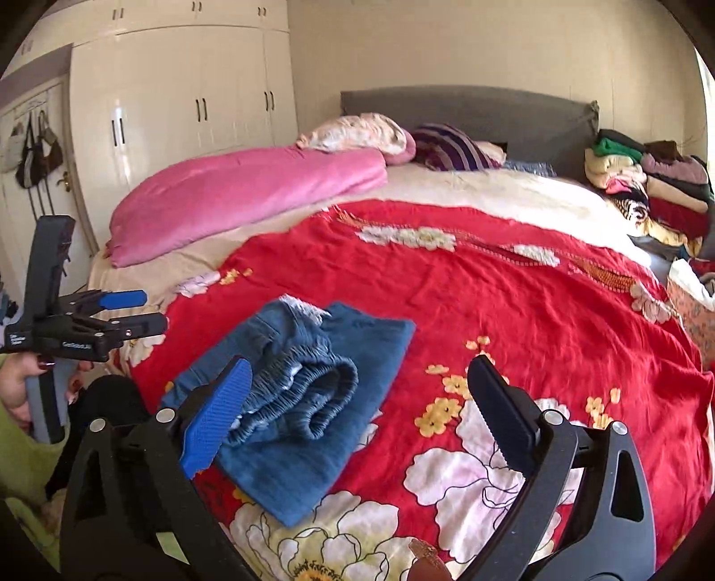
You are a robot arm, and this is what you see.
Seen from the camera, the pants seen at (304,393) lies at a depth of 0.213 m.
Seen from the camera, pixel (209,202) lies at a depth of 0.694 m.
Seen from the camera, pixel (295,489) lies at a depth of 0.166 m.
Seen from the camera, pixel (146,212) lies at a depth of 0.639 m.
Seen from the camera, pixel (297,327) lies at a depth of 0.273 m.
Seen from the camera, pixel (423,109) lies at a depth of 1.795 m.
